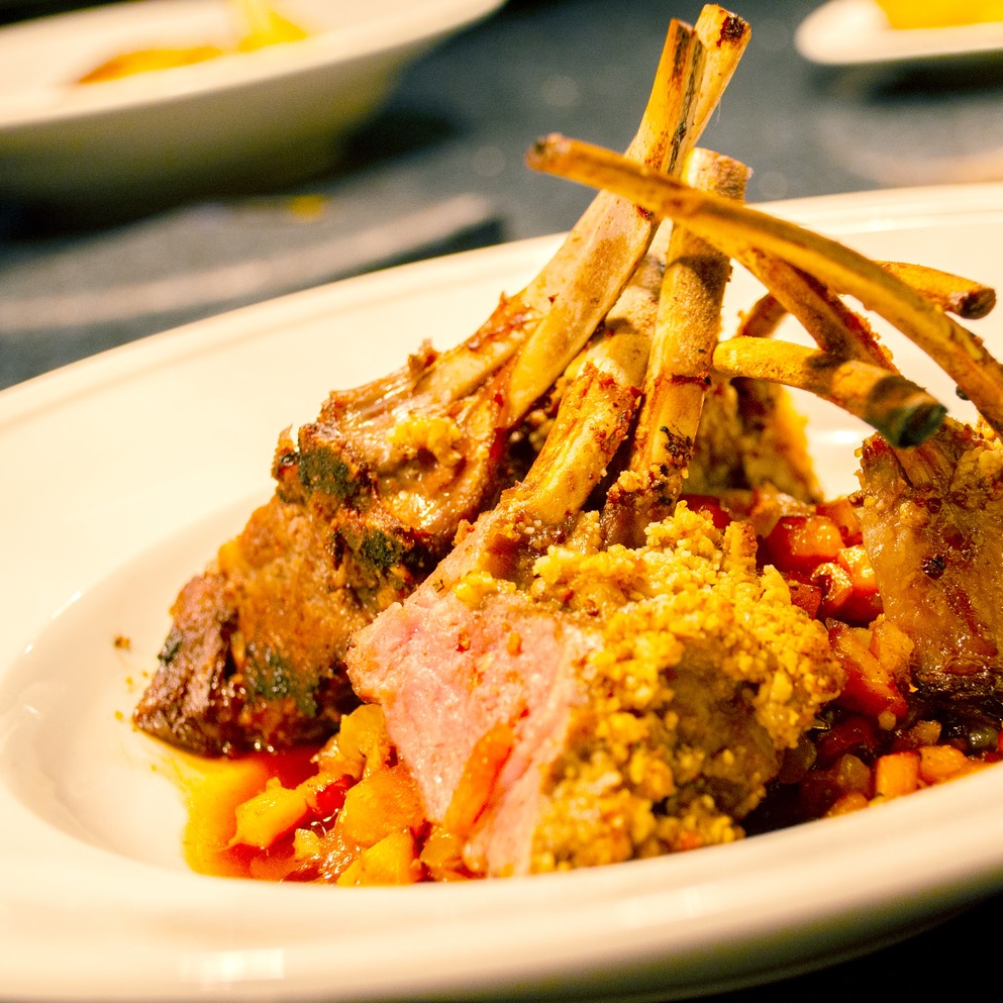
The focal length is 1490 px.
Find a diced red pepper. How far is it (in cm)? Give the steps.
Pixel: (865, 676)
Endpoints: (834, 623), (895, 717)
Size in pixels = sqrt((895 - 834)**2 + (717 - 623)**2) = 112 px
Actual size ~ 1.5 cm
Depth = focal length * actual size / size in pixels = 1490 * 1.5 / 112 = 20.0 cm
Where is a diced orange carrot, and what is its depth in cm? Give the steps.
Pixel: (480, 778)
Endpoints: (453, 830), (507, 721)
Size in pixels = sqrt((507 - 453)**2 + (830 - 721)**2) = 122 px
Actual size ~ 1.5 cm
Depth = focal length * actual size / size in pixels = 1490 * 1.5 / 122 = 18.3 cm
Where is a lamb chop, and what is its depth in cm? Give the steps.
Pixel: (402, 467)
Endpoints: (184, 745), (747, 30)
Size in pixels = sqrt((747 - 184)**2 + (745 - 30)**2) = 910 px
Actual size ~ 13.3 cm
Depth = focal length * actual size / size in pixels = 1490 * 13.3 / 910 = 21.8 cm
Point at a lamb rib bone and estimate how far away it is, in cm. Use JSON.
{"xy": [826, 272], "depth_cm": 17.4}
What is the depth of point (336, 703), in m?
0.226
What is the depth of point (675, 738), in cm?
17.1
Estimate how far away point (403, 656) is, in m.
0.194
